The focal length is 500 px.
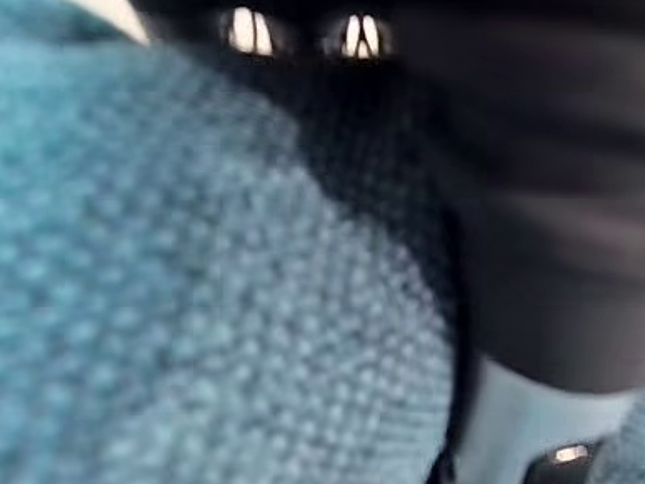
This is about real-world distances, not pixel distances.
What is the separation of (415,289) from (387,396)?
0.015 metres

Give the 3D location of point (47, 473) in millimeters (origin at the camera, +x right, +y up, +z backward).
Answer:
(-25, -21, -48)

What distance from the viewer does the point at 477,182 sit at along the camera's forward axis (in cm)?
4.8

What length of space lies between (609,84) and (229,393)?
0.045 m

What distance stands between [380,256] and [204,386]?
0.082 ft

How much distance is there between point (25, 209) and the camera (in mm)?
46

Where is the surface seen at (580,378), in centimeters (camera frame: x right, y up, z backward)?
(3.5, -1.8, -6.3)

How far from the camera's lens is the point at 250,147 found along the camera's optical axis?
0.055m

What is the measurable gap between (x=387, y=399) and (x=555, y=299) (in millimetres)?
25

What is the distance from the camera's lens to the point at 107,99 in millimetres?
52

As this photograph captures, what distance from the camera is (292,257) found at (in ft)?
0.184

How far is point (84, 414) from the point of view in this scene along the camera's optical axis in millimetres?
48

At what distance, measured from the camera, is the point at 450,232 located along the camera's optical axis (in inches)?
2.46

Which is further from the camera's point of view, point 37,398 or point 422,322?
point 422,322

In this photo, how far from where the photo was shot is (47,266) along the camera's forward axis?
4.6 cm

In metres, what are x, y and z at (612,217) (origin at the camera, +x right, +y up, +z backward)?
(0.030, 0.003, -0.050)

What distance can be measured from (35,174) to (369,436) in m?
0.046

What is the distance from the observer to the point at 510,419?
0.226 feet

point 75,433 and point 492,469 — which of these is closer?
point 75,433

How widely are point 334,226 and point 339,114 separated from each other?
1.3cm
